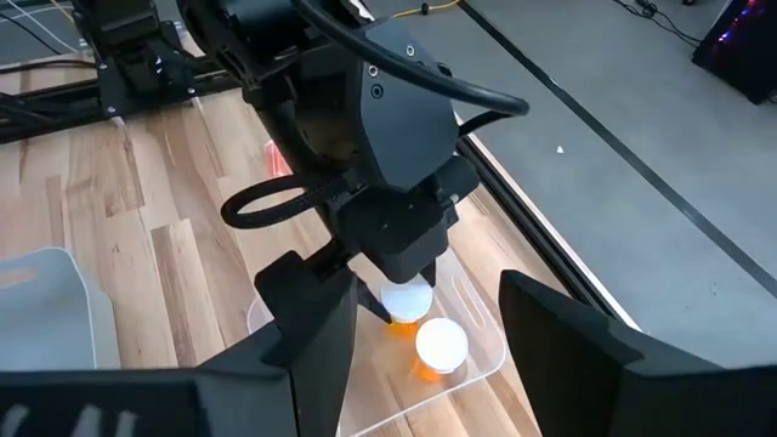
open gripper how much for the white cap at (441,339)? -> 4.4 cm
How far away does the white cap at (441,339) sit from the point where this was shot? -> 34.3 cm
